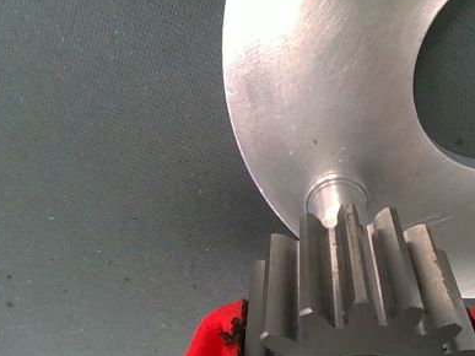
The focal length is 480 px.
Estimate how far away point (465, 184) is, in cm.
12.8
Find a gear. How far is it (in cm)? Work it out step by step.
Pixel: (361, 339)
Endpoints: (244, 349), (460, 298)
Size in pixels = sqrt((460 - 244)^2 + (349 - 298)^2) = 222 px
Real size ≈ 3.8 cm
Depth = focal length * real size / size in pixels = 480 * 3.8 / 222 = 8.2 cm
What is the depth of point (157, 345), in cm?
16.0
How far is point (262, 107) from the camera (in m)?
0.114
